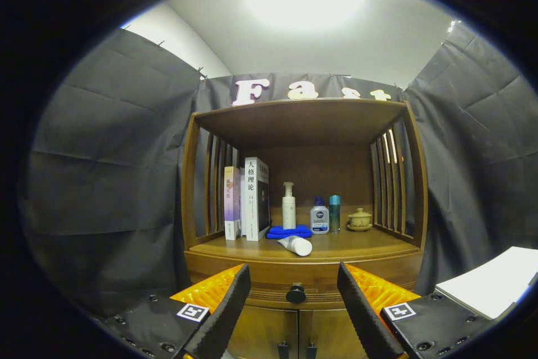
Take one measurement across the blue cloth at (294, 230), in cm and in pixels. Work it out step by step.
Physical span ≈ 12.8 cm
Opposite edges: (267, 232), (310, 230)
Apparent span = √((310 − 267)² + (232 − 230)²) = 43 px
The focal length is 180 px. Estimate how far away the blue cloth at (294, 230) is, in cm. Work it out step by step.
Distance from the camera = focal length × physical span / apparent span = 180 × 12.8 / 43 = 53.6 cm
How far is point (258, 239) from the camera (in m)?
0.497
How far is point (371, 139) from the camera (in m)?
0.620
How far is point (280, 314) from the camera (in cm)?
33.7
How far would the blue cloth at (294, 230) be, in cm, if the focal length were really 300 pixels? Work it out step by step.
Distance from the camera = focal length × physical span / apparent span = 300 × 12.8 / 43 = 89.3 cm
